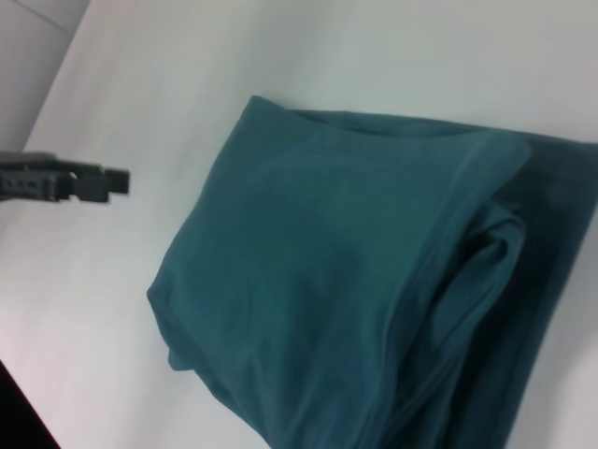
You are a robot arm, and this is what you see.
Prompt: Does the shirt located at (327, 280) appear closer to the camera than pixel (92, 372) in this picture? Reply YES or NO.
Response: YES

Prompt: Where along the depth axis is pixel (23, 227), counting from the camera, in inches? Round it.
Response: Pixel (23, 227) lies at roughly 28 inches from the camera.

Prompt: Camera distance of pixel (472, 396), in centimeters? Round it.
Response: Measured from the camera, pixel (472, 396) is 27 centimeters away.

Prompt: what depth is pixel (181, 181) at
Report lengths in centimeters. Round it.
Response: The range from the camera to pixel (181, 181) is 51 centimeters.

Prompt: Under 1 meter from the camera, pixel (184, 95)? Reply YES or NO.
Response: YES

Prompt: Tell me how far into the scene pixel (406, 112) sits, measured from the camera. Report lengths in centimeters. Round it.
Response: From where the picture was taken, pixel (406, 112) is about 37 centimeters away.

